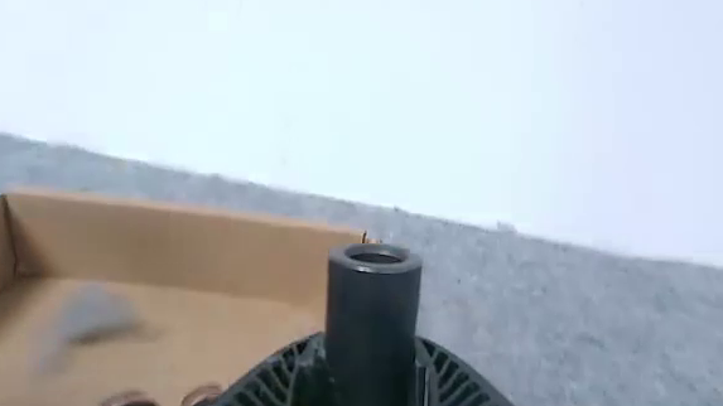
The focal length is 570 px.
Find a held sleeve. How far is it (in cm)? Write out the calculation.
Location: (371, 322)
Edge pixels: (324, 337), (414, 340)
Apparent size = sqrt((414 - 324)**2 + (340 - 337)**2) = 90 px
Real size ~ 1.8 cm
Depth = focal length * real size / apparent size = 570 * 1.8 / 90 = 11.4 cm
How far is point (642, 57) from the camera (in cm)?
30.4
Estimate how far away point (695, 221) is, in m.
0.336
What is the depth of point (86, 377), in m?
0.213
